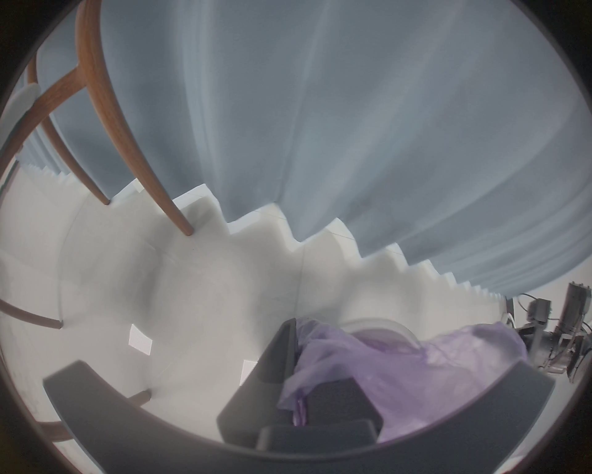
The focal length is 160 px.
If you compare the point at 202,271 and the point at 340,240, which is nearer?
the point at 202,271

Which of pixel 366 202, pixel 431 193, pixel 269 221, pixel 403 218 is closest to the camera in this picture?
pixel 431 193

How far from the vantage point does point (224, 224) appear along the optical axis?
0.396 meters

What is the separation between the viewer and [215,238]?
375mm

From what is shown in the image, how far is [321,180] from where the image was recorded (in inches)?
9.26

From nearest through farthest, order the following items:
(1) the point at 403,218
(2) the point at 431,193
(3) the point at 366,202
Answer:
(2) the point at 431,193 < (1) the point at 403,218 < (3) the point at 366,202

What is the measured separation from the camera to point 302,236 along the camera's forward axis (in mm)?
359

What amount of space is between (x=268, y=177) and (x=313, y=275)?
0.845 feet

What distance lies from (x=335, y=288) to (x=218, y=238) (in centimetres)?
32.6

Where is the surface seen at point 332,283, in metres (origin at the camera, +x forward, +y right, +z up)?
(0.406, 0.097, -0.121)

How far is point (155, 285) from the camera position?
0.952 feet

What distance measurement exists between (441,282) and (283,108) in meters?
0.802

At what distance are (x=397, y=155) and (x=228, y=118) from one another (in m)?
0.283

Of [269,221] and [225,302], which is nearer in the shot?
[225,302]

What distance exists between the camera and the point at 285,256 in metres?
0.404

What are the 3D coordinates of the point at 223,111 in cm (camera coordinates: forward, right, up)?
(14.9, -8.6, 14.9)

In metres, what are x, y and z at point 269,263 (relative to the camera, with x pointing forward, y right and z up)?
(0.386, -0.064, -0.064)

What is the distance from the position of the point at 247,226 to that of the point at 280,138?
0.239 meters

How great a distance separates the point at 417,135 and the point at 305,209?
0.242 metres

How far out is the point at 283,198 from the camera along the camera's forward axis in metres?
0.373

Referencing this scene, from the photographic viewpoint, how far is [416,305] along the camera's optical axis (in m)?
0.442

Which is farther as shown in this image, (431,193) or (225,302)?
(225,302)

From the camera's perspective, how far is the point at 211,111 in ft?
0.465
